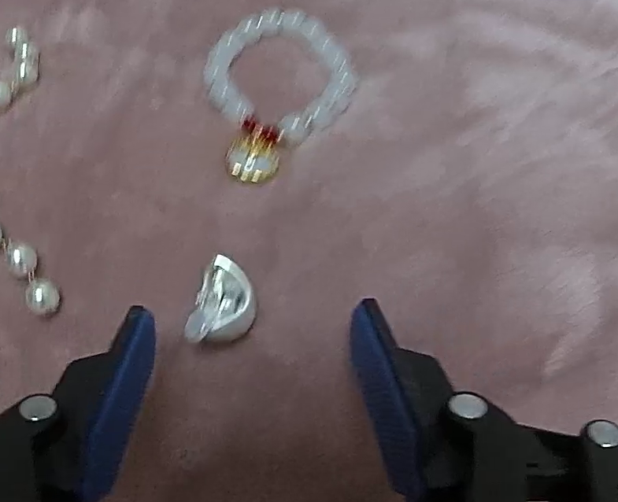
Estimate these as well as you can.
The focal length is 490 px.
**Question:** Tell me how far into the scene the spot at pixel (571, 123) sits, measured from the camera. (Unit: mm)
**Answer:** Approx. 165 millimeters

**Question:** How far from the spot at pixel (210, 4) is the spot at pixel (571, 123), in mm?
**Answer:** Approx. 163 millimeters

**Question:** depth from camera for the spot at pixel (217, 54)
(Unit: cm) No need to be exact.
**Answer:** Approx. 18 centimeters

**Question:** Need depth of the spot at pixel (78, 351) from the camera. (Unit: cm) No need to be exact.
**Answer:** Approx. 14 centimeters

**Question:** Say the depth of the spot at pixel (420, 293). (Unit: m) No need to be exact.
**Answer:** Approx. 0.14 meters

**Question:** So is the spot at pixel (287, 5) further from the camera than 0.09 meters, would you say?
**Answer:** Yes

